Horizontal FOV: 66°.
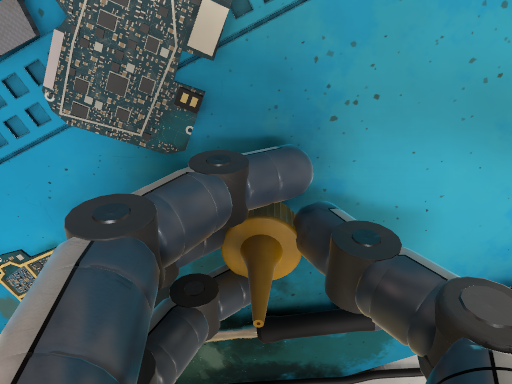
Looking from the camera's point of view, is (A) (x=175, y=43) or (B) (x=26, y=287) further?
(B) (x=26, y=287)

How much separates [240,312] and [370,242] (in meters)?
0.09

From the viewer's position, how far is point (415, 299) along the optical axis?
93 millimetres

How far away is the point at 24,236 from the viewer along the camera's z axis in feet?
0.53

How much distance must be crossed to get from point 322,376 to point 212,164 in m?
0.15

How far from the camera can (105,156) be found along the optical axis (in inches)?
5.64

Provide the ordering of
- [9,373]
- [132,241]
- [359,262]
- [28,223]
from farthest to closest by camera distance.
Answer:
[28,223]
[359,262]
[132,241]
[9,373]

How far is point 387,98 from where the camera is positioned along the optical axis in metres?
0.13

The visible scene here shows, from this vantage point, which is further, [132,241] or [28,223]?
[28,223]

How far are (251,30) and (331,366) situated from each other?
0.535ft

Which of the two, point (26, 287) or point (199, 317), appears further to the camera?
point (26, 287)

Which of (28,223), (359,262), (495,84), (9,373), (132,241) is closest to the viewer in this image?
(9,373)

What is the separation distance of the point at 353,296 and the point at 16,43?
12.6cm

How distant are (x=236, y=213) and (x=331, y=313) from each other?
9.3 centimetres

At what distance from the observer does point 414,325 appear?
92 mm

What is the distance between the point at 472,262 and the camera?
0.17 metres

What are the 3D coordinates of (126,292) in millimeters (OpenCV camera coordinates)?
(-20, 16, 61)

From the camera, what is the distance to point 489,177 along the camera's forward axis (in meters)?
0.15

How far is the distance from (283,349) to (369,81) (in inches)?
5.20

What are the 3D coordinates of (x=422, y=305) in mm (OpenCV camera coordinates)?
(39, 27, 92)

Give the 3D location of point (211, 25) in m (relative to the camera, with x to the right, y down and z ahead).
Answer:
(-0.013, -0.050, 0.118)

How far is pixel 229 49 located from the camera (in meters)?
0.12

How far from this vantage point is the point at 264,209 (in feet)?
0.42
